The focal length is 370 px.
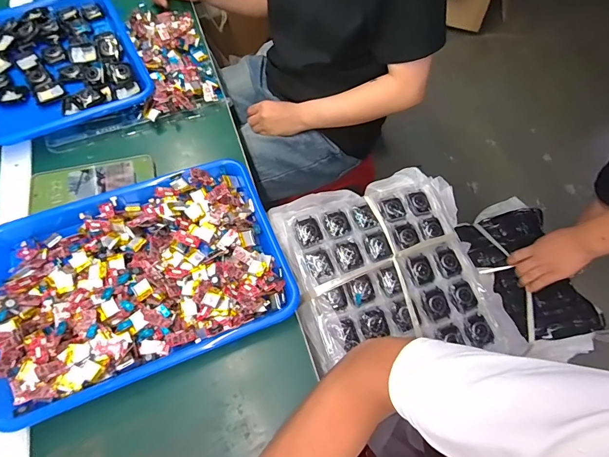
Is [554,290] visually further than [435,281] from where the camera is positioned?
Yes

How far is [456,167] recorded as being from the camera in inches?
55.92

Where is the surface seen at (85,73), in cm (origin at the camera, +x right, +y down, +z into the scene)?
(-34.6, -24.6, 60.4)

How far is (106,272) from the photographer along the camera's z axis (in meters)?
0.45

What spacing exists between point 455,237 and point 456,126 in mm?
1146

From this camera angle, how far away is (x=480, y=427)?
250 millimetres

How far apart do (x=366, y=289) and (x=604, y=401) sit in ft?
1.17

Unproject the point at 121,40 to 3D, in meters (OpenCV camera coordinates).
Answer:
(-0.305, -0.314, 0.637)

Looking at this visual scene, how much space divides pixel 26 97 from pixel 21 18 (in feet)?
0.65

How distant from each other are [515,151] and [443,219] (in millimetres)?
1156

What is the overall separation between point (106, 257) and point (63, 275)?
5.1 centimetres

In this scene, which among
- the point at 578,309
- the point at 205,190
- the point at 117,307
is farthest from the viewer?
the point at 578,309

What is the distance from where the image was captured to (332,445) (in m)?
0.34

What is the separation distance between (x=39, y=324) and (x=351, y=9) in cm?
62.6

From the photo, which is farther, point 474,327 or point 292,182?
point 292,182

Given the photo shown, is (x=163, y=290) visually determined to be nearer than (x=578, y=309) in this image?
Yes

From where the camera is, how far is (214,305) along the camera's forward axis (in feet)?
1.40

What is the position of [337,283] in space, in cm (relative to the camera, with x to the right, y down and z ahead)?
(4.9, 8.1, 54.9)

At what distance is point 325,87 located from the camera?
0.74m

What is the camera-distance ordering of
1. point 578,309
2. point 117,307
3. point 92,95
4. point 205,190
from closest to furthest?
point 117,307, point 205,190, point 92,95, point 578,309

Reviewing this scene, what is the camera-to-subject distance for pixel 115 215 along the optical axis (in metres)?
0.48

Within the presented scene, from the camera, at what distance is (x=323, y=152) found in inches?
30.38

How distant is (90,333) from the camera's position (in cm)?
40.3
